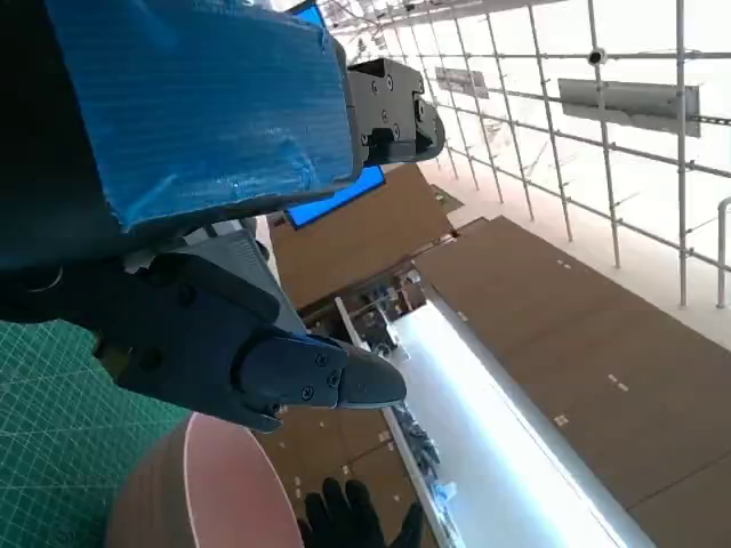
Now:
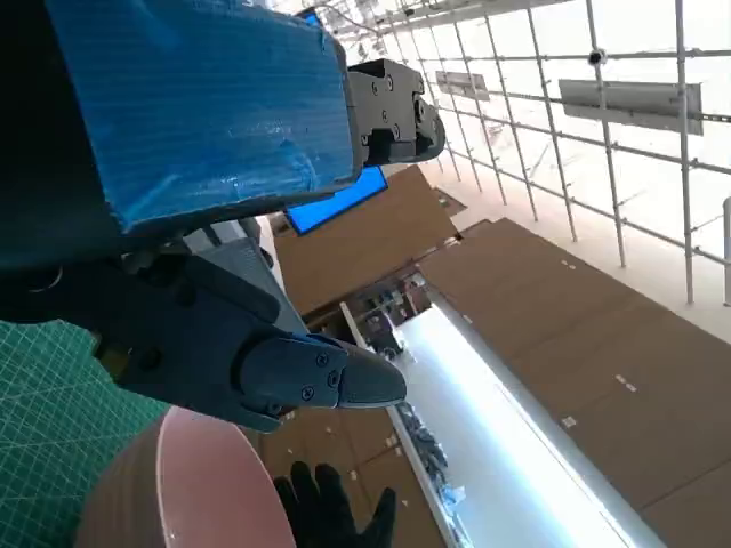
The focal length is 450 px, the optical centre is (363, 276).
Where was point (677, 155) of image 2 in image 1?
[674, 157]
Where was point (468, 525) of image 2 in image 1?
[459, 521]
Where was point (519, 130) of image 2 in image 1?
[517, 129]
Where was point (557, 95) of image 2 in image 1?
[557, 94]
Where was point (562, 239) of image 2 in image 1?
[558, 238]
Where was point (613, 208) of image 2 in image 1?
[609, 208]
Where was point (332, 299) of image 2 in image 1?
[327, 294]
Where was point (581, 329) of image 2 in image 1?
[575, 328]
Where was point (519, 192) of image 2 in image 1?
[516, 190]
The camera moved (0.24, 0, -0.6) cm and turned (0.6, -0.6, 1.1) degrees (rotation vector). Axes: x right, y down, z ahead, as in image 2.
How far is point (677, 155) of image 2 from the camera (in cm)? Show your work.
Match in image 1: (674, 157)
Lens distortion: small
Corrected for the turn = (674, 157) rotated by (-0.6, 0.6, -1.1) degrees = (678, 155)
Parallax in x = 678 − 677 = 1 px, too small to triangulate
Depth by eye ≈ 258.0 cm
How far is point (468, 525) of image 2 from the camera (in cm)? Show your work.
Match in image 1: (459, 521)
Lens distortion: small
Corrected for the turn = (459, 521) rotated by (-0.6, 0.6, -1.1) degrees = (469, 526)
Parallax in x = 469 − 468 = 1 px, too small to triangulate
Depth by eye ≈ 225.7 cm
